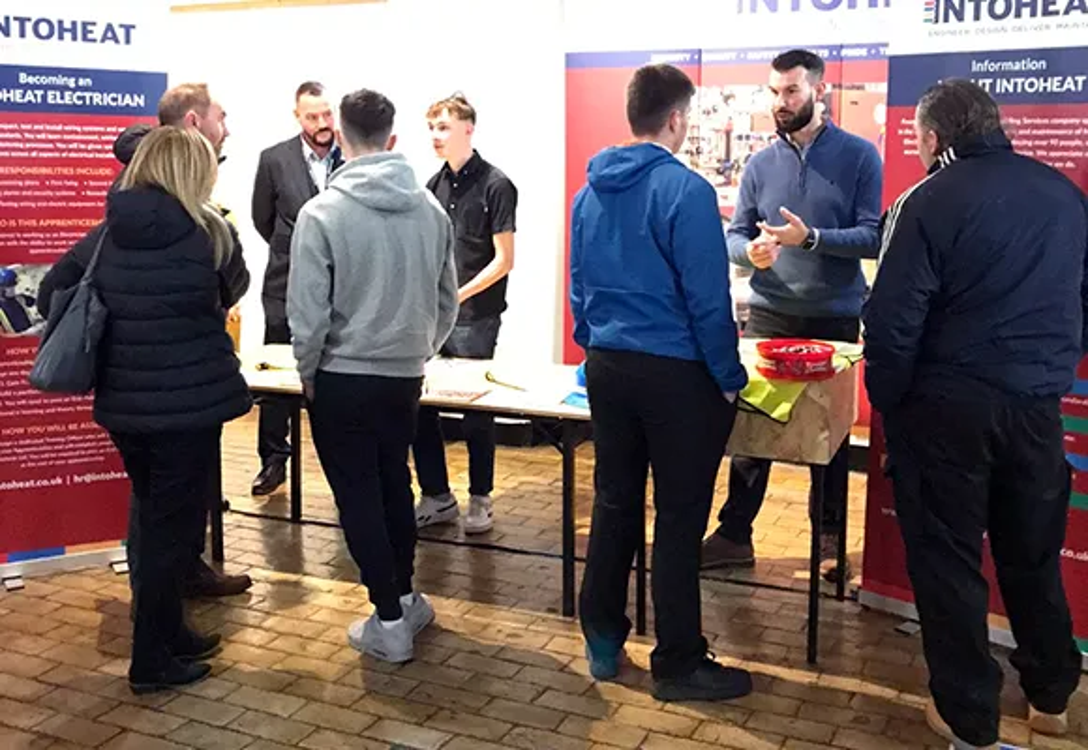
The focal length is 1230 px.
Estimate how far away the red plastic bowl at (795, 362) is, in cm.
353.7
